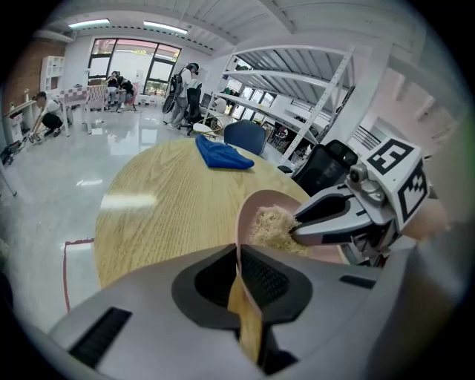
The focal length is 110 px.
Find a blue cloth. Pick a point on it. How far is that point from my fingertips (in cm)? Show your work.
Where the fingertips would meet: at (244, 241), depth: about 11.0 cm
Blue cloth: at (218, 154), depth: about 29.3 cm
Forward = object depth - fingertip depth = 29.3 - 11.0 = 18.3 cm
Right of the fingertips: about -5.6 cm
Down from the fingertips: about -14.8 cm
Distance = sqrt(forward^2 + right^2 + down^2) = sqrt(18.3^2 + (-5.6)^2 + (-14.8)^2) = 24.2 cm
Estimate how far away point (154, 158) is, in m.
0.189
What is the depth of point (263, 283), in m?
0.069
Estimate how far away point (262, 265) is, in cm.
7.2
